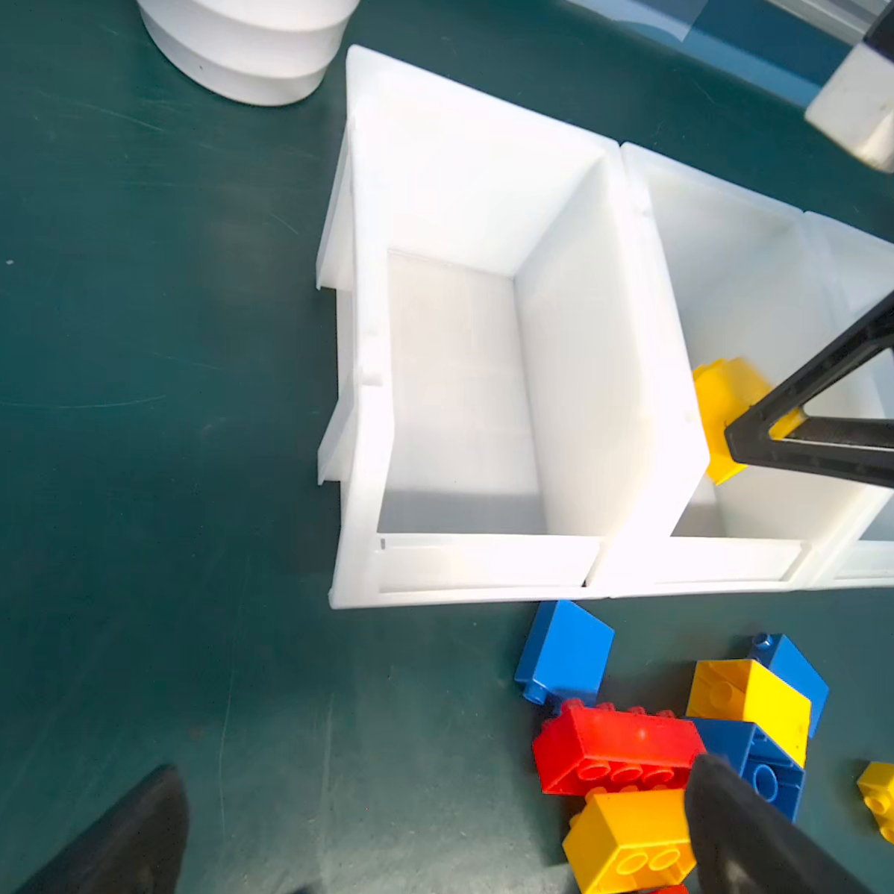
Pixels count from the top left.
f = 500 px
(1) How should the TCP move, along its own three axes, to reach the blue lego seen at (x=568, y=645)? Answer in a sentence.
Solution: Move 0.060 m to the right, 0.064 m down and 0.102 m forward.
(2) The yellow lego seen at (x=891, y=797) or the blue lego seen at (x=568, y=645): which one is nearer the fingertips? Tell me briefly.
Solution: Looks like the blue lego.
